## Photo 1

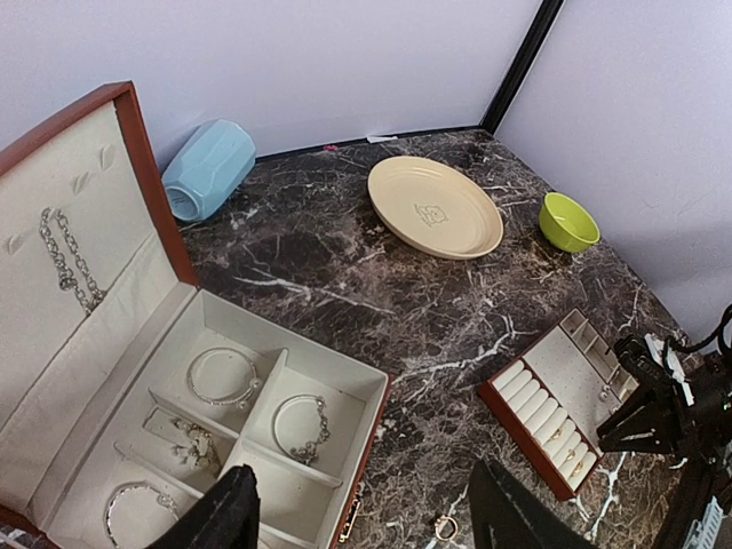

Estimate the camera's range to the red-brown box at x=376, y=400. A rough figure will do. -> 11 inches.
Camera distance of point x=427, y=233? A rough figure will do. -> 20 inches.
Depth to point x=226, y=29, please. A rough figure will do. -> 14 inches.
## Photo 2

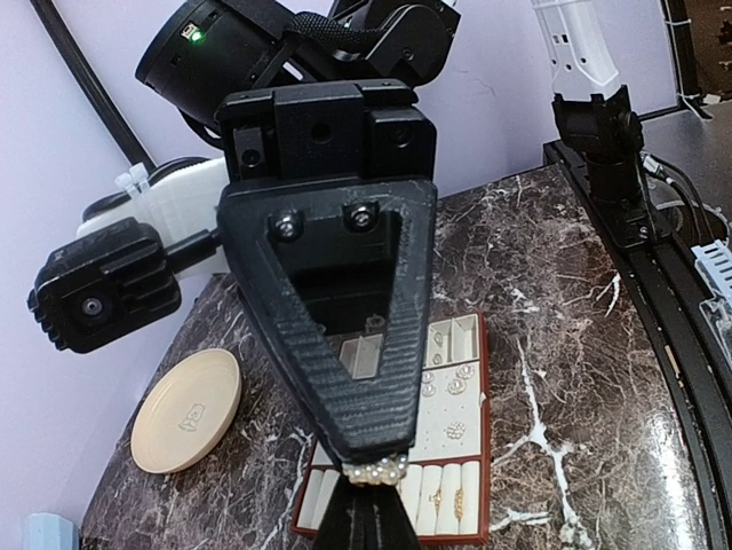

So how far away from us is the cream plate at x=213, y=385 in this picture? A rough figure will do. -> 20 inches.
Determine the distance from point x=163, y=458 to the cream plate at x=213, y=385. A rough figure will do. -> 5 inches.
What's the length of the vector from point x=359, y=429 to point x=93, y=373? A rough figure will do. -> 26 inches.
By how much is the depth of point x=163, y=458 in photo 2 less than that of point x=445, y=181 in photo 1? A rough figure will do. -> 6 inches.
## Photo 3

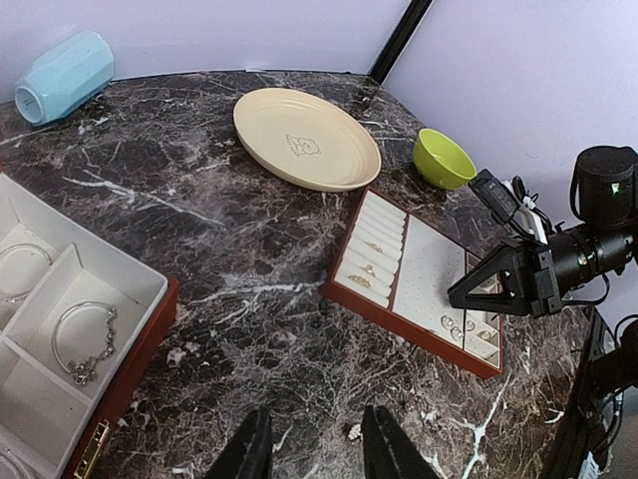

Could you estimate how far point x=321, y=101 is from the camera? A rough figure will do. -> 19 inches.
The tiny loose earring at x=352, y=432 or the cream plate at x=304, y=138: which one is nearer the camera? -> The tiny loose earring.
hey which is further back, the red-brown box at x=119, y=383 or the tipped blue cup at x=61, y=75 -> The tipped blue cup.
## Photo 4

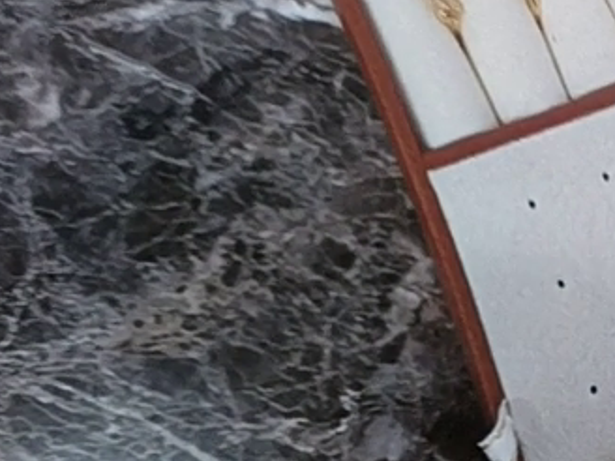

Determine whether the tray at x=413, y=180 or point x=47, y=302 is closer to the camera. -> The tray at x=413, y=180.
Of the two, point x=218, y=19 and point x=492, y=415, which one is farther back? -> Point x=218, y=19.
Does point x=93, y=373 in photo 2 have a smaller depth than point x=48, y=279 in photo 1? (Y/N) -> N.
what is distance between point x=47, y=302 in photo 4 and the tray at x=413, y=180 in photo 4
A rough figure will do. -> 4 inches.
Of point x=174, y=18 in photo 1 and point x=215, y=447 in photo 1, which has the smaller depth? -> Point x=215, y=447 in photo 1.
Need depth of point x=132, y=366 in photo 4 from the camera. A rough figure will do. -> 5 inches.
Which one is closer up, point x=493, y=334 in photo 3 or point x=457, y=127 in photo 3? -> Point x=493, y=334 in photo 3.
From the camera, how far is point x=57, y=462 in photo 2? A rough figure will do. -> 17 inches.
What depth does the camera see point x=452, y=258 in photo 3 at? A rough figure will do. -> 15 inches.
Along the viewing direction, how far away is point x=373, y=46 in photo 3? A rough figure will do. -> 27 inches.
